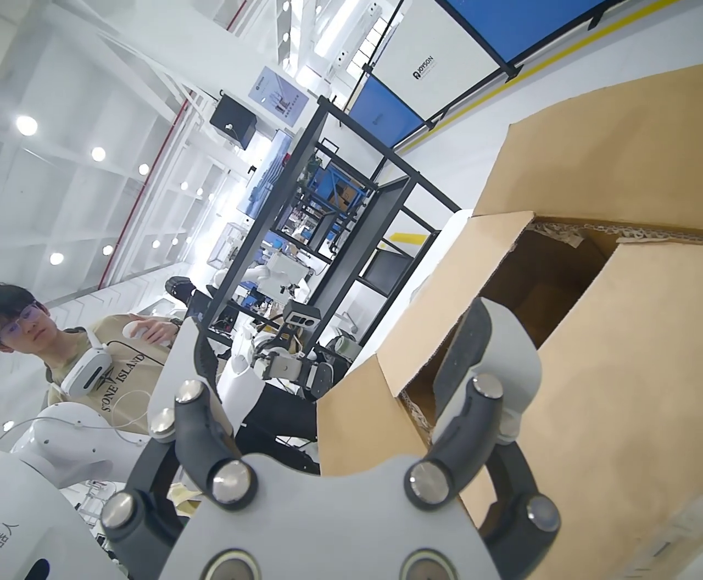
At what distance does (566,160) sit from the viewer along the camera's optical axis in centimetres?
23.0

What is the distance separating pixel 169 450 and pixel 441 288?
30.5 cm

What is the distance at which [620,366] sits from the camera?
0.140m

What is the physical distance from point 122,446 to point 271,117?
3.568 m

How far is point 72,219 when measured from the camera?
11.359 feet

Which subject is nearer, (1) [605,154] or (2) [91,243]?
(1) [605,154]

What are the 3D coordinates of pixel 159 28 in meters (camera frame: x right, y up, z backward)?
(-2.013, 2.874, -2.553)

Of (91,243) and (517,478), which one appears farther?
(91,243)

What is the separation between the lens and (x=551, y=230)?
238mm

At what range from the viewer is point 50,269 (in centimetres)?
347.0

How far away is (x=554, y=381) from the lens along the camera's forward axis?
0.546ft

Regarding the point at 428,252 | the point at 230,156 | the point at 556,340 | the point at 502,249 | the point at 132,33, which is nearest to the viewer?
the point at 556,340

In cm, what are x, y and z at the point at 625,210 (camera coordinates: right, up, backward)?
(20.0, 5.9, -17.3)

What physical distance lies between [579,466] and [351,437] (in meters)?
0.222

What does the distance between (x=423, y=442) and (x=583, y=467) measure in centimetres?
12.8

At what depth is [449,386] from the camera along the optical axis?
80 mm

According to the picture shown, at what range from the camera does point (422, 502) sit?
51mm
